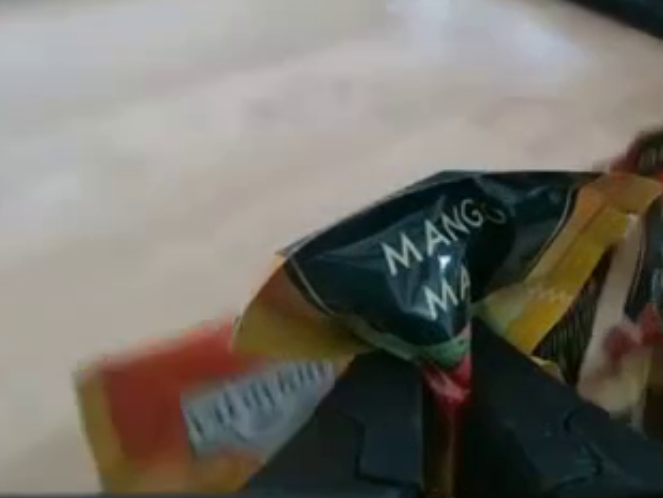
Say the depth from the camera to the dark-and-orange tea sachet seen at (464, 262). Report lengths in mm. Approx. 98 millimeters
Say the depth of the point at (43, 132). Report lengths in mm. Approx. 304 millimeters
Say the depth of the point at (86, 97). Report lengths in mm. Approx. 331 millimeters
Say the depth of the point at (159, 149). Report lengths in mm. Approx. 305 millimeters
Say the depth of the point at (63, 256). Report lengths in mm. Approx. 246 millimeters
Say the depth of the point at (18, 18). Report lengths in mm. Approx. 387 millimeters
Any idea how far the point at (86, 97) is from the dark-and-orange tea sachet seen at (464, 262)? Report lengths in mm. Approx. 279 millimeters
